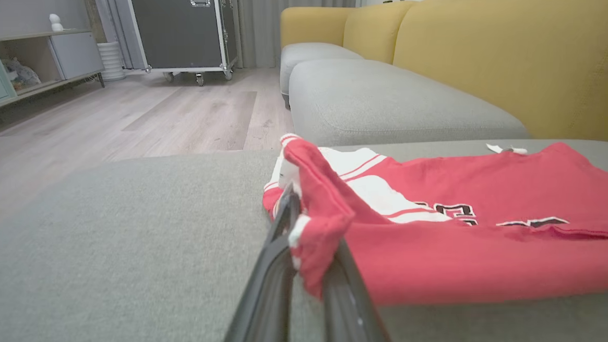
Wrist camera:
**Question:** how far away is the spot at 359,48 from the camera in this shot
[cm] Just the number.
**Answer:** 205.6

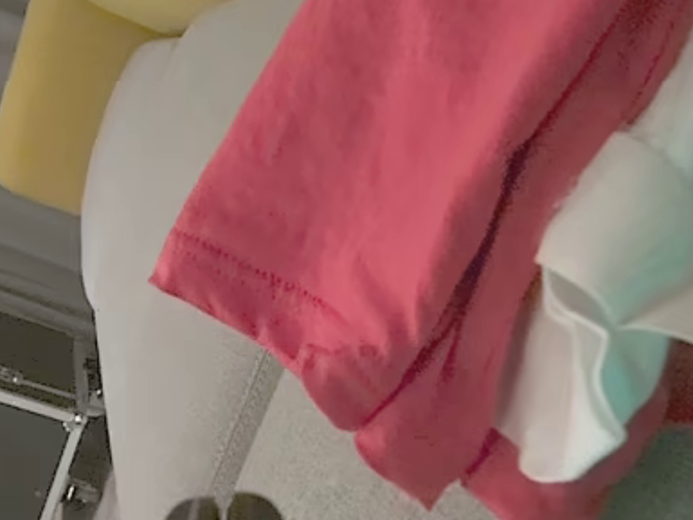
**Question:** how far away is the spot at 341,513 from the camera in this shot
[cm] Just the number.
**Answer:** 28.2

